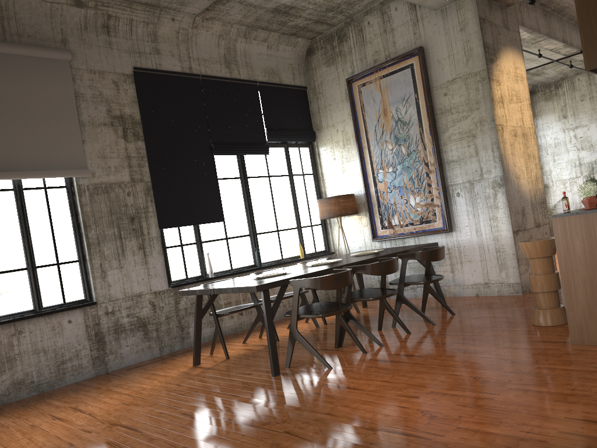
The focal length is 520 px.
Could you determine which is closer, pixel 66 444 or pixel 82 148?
pixel 66 444

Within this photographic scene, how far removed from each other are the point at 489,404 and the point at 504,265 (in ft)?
15.4

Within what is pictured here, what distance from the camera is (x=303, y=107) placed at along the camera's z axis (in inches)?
411

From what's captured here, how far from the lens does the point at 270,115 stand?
9782 mm

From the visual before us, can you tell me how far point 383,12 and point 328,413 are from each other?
291 inches

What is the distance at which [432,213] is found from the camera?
347 inches

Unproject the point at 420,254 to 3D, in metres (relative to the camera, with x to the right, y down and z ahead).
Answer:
(1.62, 0.18, 6.85)

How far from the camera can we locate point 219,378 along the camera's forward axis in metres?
5.88

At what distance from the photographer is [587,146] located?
673 inches

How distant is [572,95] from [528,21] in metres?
8.60

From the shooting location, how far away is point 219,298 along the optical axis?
28.1ft

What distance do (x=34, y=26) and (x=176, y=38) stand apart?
223 cm

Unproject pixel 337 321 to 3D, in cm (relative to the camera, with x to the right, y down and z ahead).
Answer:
(47, 99, 630)

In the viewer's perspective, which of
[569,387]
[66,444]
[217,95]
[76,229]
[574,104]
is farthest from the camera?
[574,104]

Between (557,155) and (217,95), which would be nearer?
(217,95)

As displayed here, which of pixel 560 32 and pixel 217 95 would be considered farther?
pixel 560 32

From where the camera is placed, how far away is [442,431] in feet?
11.5

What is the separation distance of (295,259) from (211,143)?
268 centimetres

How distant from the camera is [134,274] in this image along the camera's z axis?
24.9 ft

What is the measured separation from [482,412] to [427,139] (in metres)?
5.86

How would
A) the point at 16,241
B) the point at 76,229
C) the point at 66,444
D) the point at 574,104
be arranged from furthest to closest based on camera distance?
1. the point at 574,104
2. the point at 76,229
3. the point at 16,241
4. the point at 66,444

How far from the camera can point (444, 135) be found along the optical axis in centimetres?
853

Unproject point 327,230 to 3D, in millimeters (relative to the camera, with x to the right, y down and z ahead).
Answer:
(594, -205, 10629)
